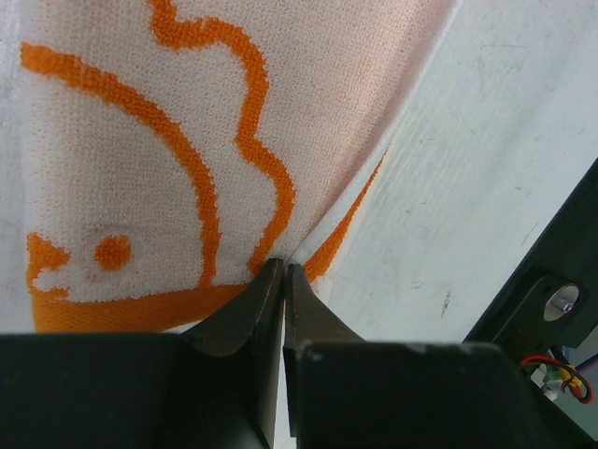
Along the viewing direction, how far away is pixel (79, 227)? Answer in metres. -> around 0.11 m
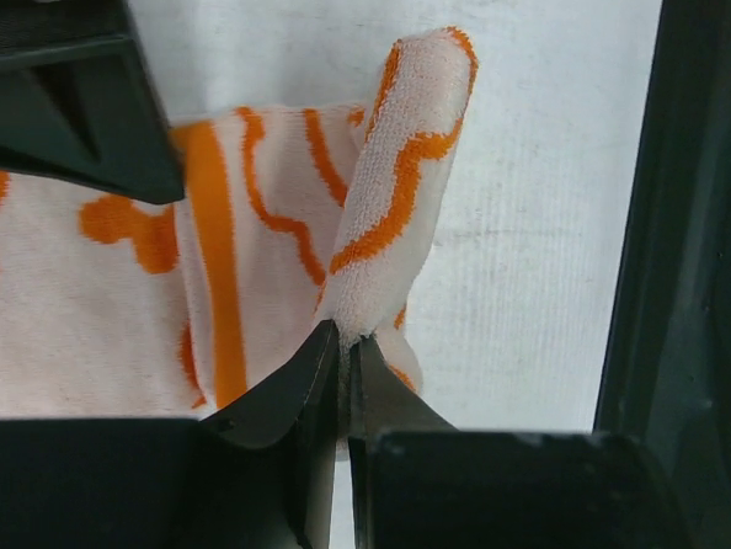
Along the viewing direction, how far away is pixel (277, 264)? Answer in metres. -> around 0.20 m
